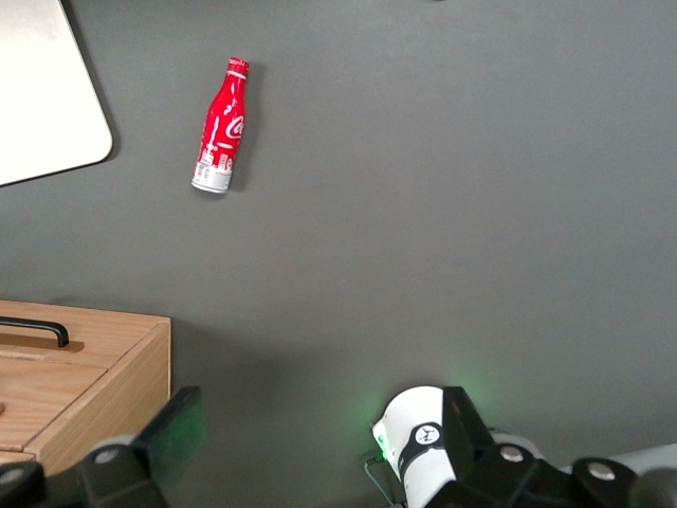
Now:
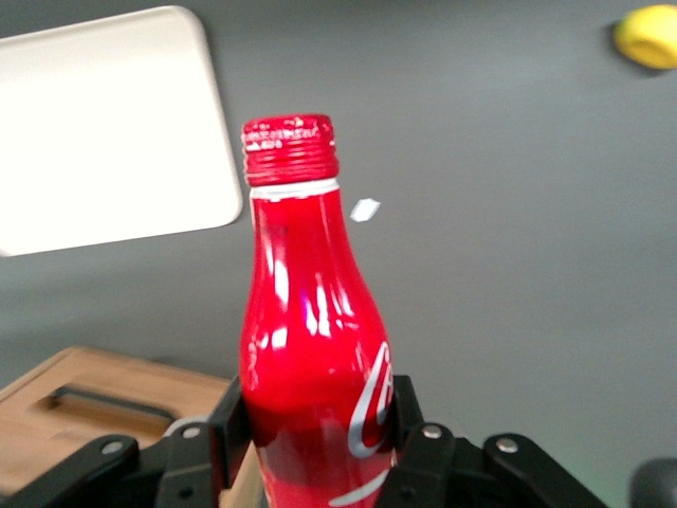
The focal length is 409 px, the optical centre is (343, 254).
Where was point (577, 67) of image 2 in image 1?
out of view
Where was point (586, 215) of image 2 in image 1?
[399, 125]
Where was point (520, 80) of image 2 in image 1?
[324, 14]
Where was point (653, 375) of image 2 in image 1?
[482, 261]
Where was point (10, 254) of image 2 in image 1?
out of view
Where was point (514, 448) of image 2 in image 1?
on the gripper
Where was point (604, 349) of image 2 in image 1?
[438, 243]
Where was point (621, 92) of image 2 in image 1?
[405, 19]
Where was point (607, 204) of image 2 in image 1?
[414, 114]
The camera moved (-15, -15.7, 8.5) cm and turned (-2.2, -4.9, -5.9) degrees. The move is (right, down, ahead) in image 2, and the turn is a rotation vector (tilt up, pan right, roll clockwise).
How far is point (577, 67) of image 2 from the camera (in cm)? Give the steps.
In image 1: out of view, so can't triangulate
Depth by eye ≈ 46.3 cm
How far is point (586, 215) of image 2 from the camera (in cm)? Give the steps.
In image 1: (399, 125)
Lens distortion: small
With the camera's turn undone = (399, 125) rotated by (2.2, 4.9, 5.9) degrees = (450, 114)
Shift in x = 450 - 586 = -136 px
Pixels from centre = 450 - 343 = 107 px
Depth = (focal length · move right - pixels from centre · move ahead) / shift = (409 · (-15) - 107 · 8.5) / (-136) = (-6135 - 909.5) / (-136) = -7044.5 / (-136) = 51.8 cm
